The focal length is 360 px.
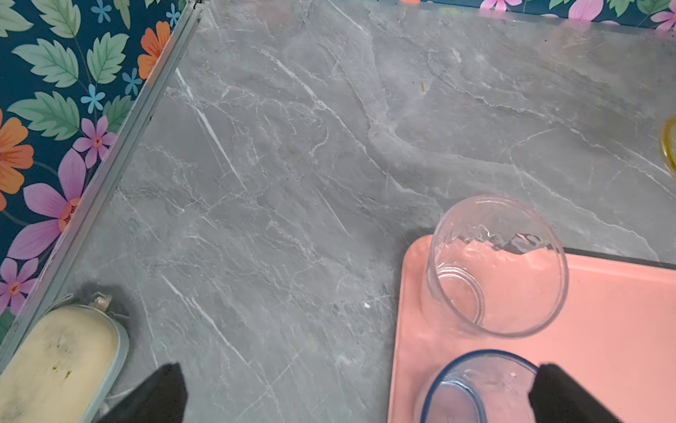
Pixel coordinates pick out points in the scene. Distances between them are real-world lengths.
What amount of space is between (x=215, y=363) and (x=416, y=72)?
1.262ft

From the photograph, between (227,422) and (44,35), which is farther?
(44,35)

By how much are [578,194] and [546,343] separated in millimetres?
159

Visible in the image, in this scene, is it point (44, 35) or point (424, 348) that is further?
point (44, 35)

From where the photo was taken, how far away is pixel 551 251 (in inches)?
8.65

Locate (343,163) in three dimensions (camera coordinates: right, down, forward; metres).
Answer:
(0.007, -0.054, 0.415)

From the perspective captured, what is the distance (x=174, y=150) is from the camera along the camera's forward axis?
436 millimetres

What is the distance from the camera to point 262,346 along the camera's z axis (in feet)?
1.148

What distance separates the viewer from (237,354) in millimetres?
349

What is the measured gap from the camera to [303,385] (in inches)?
13.19

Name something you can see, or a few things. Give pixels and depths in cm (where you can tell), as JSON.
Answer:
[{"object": "blue-rimmed glass", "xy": [473, 411]}, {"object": "clear glass", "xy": [496, 267]}, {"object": "beige oblong dish", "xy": [35, 400], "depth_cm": 30.7}]

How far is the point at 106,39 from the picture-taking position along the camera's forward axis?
0.461 meters

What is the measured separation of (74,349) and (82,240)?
133 millimetres

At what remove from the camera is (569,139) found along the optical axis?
1.322 ft

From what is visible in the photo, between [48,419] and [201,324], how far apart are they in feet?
0.387

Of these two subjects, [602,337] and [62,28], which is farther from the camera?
[62,28]

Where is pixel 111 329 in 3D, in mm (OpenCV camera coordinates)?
(-192, 92, 333)

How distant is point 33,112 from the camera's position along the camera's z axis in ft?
1.297
